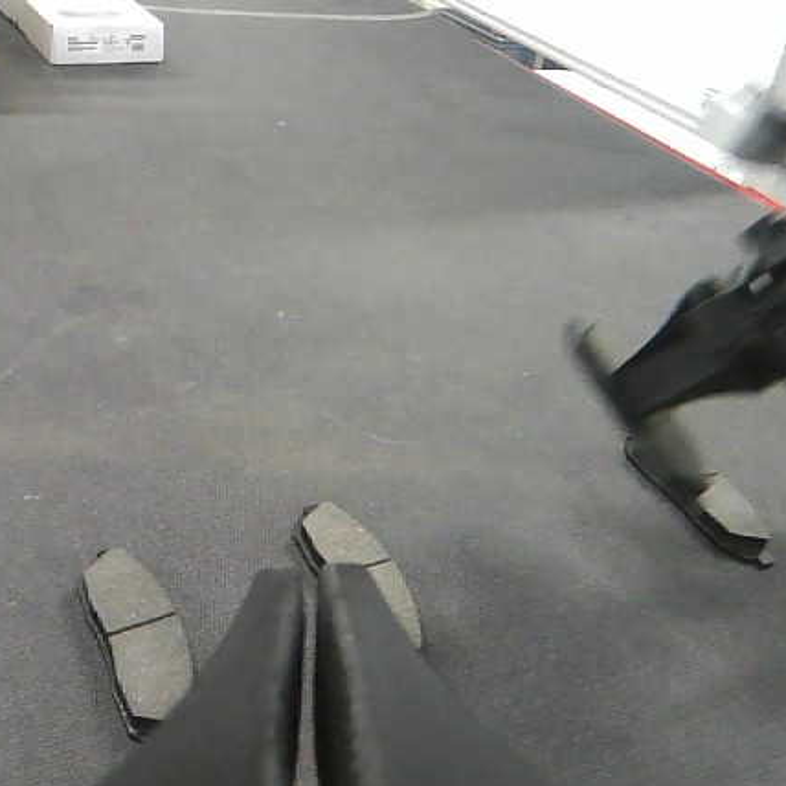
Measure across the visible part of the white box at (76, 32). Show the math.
True size: about 17.0 cm
Opposite edges: (22, 32), (162, 32)
Size in the image = 162 - 22 = 140 px
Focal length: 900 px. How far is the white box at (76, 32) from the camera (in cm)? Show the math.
Depth = focal length * true size / size in the image = 900 * 17.0 / 140 = 109.3 cm
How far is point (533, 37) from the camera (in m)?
1.360
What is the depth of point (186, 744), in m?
0.082
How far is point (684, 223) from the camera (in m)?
0.913
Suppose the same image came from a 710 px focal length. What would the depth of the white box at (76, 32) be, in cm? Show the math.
Depth = focal length * true size / size in the image = 710 * 17.0 / 140 = 86.2 cm
